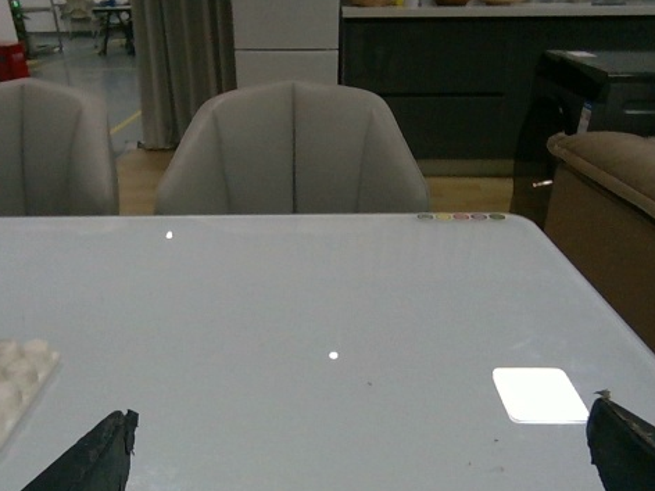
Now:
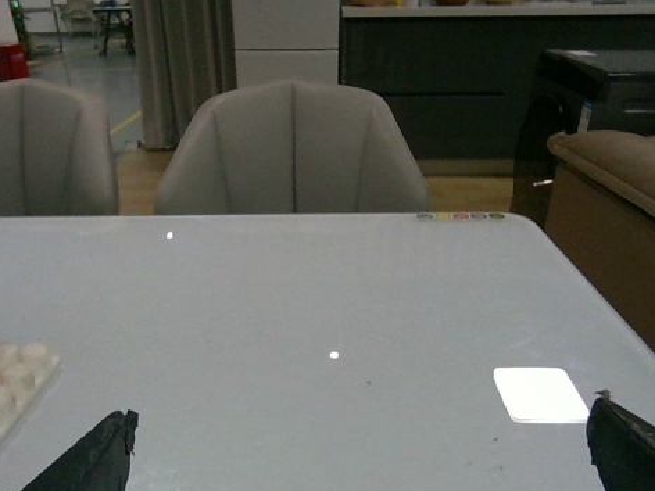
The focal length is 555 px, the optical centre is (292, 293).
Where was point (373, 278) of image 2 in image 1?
[374, 278]
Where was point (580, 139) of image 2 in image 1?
[580, 140]
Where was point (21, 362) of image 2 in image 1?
[23, 358]
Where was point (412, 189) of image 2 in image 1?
[412, 189]
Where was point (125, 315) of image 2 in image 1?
[125, 315]
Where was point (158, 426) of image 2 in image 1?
[159, 426]
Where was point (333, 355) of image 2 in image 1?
[333, 356]
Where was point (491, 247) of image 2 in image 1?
[491, 248]
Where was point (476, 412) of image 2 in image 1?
[476, 413]
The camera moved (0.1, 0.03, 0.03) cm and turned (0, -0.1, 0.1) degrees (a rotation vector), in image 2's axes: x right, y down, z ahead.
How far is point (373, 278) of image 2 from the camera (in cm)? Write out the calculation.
Same point in image 1: (374, 278)
Lens distortion: small
With the camera's turn undone = (374, 278) rotated by (0, 0.1, -0.1) degrees = (375, 278)
Parallax in x = 375 − 373 = 2 px, too small to triangulate
Depth by eye ≈ 70.2 cm
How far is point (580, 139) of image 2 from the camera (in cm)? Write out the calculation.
Same point in image 1: (580, 140)
Lens distortion: small
With the camera's turn undone = (580, 140) rotated by (0, 0.1, -0.1) degrees = (581, 139)
Parallax in x = 581 − 580 = 1 px, too small to triangulate
Depth by eye ≈ 154.8 cm
